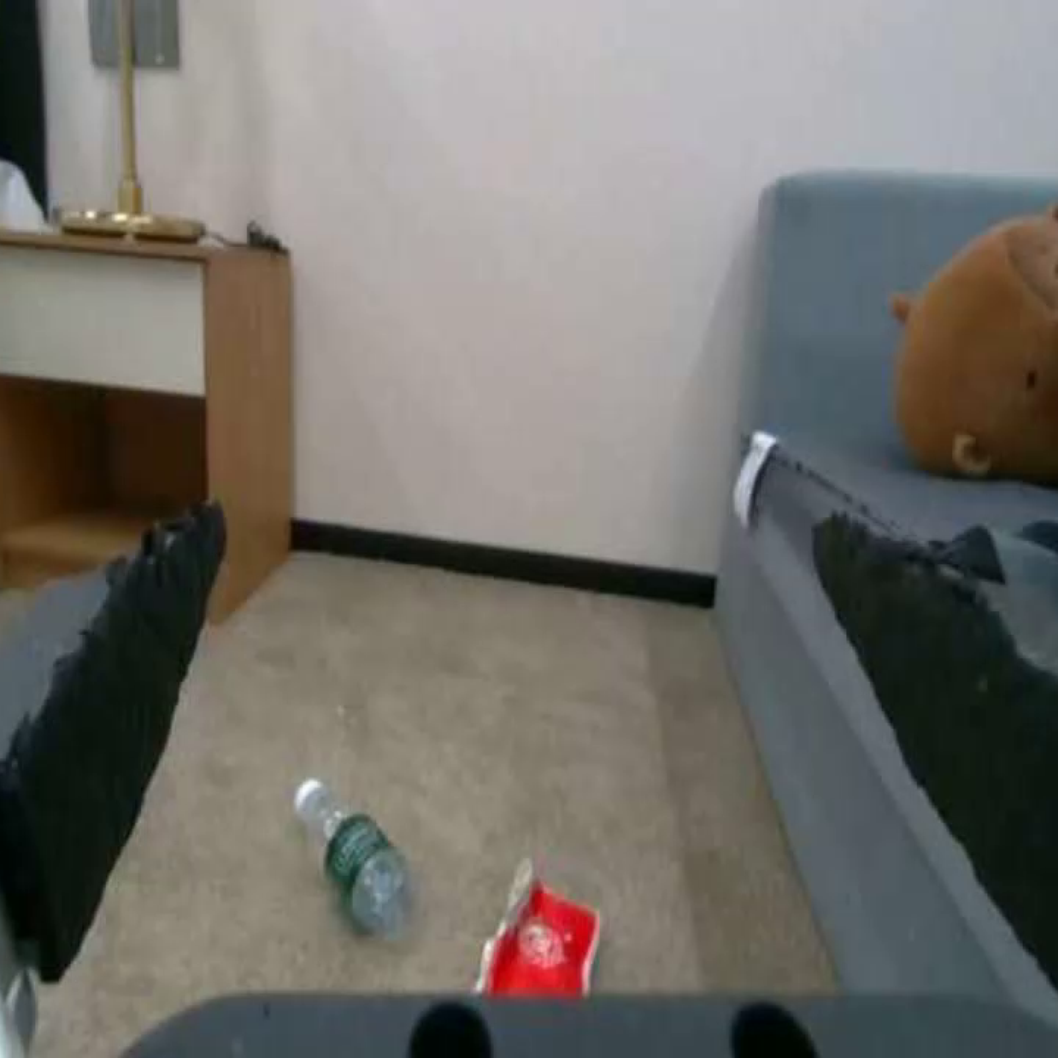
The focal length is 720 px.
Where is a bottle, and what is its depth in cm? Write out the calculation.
Pixel: (359, 869)
Opposite edges: (325, 785), (394, 928)
Apparent size = sqrt((394 - 325)^2 + (928 - 785)^2) = 159 px
Physical size ≈ 15.3 cm
Distance = focal length * physical size / apparent size = 720 * 15.3 / 159 = 69.3 cm
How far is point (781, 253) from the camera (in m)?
1.098
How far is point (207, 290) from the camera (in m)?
1.057
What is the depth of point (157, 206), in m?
1.395
